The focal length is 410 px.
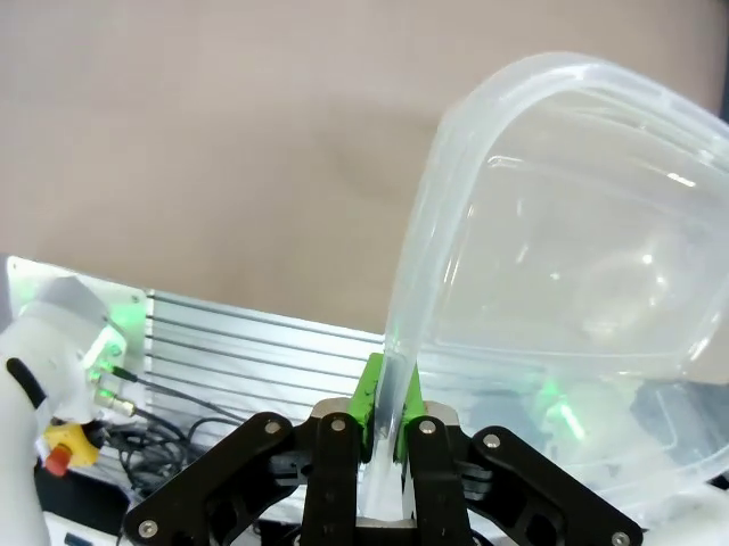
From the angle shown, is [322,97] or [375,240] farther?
[375,240]

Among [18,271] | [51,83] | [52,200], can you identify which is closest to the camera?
[51,83]

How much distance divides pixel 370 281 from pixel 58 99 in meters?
0.330

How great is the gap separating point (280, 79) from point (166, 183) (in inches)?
4.95

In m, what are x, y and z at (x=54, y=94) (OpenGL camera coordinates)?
(-0.272, 0.162, -0.263)

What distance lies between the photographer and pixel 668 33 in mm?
298

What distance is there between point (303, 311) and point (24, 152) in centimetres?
31.1

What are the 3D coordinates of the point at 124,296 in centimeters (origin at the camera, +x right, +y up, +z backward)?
(-31.3, -2.3, -47.8)

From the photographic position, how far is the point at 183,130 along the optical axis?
0.969 ft

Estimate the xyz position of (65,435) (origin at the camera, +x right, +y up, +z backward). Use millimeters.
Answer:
(-474, -248, -500)

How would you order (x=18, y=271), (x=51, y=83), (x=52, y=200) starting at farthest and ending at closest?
(x=18, y=271), (x=52, y=200), (x=51, y=83)

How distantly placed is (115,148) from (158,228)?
80 millimetres

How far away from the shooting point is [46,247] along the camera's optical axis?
310 mm

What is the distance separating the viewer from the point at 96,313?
1.511 ft

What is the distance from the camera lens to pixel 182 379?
1.743 ft

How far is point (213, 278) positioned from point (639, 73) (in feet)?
1.513

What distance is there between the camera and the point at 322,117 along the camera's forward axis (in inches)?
12.08

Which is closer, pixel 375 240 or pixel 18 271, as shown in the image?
pixel 375 240

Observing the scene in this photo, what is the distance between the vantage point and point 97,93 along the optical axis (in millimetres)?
271

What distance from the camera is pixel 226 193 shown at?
31.9 centimetres

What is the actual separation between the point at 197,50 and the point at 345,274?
8.93 inches

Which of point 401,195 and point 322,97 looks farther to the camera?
point 401,195

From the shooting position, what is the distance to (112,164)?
0.295 meters
